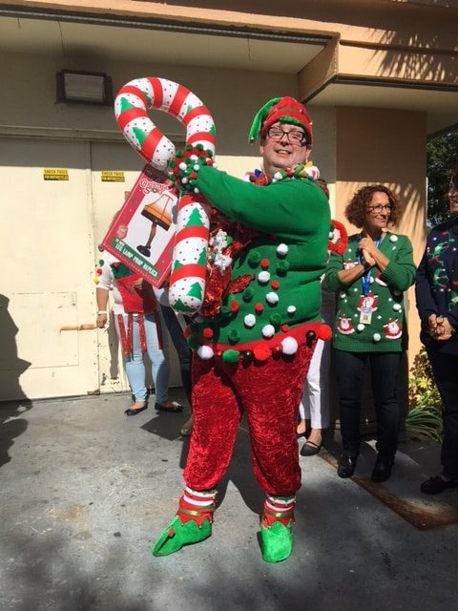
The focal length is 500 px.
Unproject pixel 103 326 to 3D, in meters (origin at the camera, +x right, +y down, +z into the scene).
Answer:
(-1.09, 0.18, 4.34)

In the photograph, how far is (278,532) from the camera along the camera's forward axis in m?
2.30

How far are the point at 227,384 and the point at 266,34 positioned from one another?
3099 millimetres

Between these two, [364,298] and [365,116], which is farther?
[365,116]

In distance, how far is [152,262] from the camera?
2.32 meters

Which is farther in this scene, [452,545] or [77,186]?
[77,186]

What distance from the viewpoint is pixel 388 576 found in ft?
7.16

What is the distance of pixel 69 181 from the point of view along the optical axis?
4.57 meters

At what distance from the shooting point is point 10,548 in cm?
237

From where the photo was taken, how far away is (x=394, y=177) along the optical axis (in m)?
5.12

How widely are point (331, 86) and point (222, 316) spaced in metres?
3.12

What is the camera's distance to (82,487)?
299 cm

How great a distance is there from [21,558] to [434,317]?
2.44 meters

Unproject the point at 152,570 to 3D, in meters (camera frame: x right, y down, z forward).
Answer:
(-0.34, 1.17, 2.21)

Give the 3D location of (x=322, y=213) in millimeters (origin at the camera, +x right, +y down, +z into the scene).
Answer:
(388, -384, 2086)

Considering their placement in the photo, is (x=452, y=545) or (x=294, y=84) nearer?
(x=452, y=545)

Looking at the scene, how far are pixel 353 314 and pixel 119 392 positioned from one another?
270 cm

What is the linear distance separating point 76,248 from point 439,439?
11.5ft

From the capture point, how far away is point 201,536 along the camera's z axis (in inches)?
94.2

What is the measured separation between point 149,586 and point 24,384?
2.98 m

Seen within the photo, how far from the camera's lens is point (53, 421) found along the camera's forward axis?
4152 millimetres

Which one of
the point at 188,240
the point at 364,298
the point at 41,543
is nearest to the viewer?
the point at 188,240

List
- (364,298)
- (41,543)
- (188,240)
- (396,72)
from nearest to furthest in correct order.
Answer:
(188,240) < (41,543) < (364,298) < (396,72)
